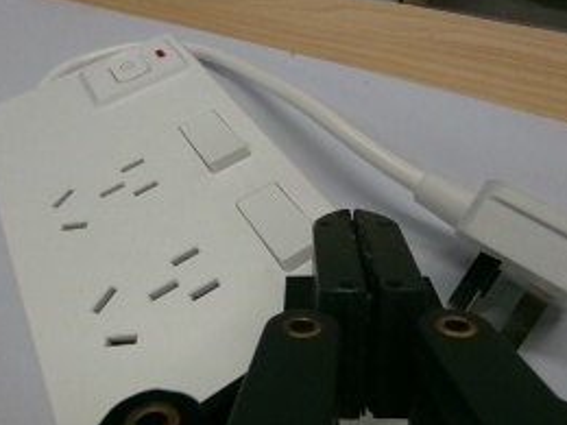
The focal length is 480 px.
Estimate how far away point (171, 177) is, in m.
0.15
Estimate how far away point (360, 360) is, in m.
0.08
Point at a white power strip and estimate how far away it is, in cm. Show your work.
Position in the image: (160, 208)
Edges: (20, 287), (291, 166)
Span in pixels = sqrt((291 - 20)^2 + (287 - 166)^2) = 297 px
Actual span: about 8.3 cm
Depth = focal length * actual span / span in pixels = 480 * 8.3 / 297 = 13.4 cm
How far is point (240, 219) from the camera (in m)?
0.13
